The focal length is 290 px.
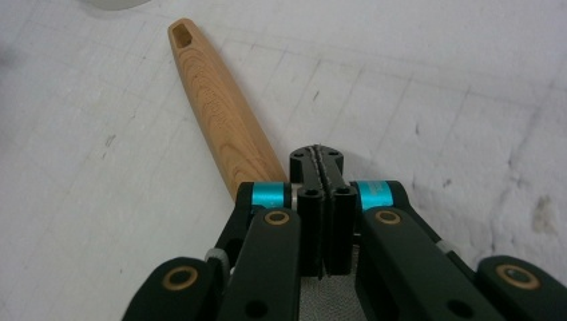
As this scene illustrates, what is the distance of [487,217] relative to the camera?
0.282 feet

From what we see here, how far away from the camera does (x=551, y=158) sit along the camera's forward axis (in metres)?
0.084

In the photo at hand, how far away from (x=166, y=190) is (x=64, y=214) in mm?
80

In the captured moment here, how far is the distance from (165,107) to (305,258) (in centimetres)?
12.1

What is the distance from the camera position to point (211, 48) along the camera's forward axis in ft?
0.501

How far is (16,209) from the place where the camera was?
193mm

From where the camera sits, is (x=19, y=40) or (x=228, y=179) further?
(x=19, y=40)

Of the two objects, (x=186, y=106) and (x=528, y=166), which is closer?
(x=528, y=166)

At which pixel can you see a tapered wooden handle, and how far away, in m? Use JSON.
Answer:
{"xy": [217, 110], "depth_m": 0.132}

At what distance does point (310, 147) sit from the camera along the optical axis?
0.376 feet

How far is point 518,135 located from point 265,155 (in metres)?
0.080

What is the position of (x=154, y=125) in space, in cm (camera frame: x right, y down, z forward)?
(-7.0, -1.9, 15.9)

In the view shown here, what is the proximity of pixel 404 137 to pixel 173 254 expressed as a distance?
10.7cm

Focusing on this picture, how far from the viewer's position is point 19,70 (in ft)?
0.832

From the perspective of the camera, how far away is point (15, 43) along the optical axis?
0.904 ft

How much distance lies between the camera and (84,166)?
0.174 m

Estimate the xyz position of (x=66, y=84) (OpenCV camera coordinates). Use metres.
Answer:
(-0.160, -0.055, 0.212)

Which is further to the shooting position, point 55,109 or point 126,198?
point 55,109
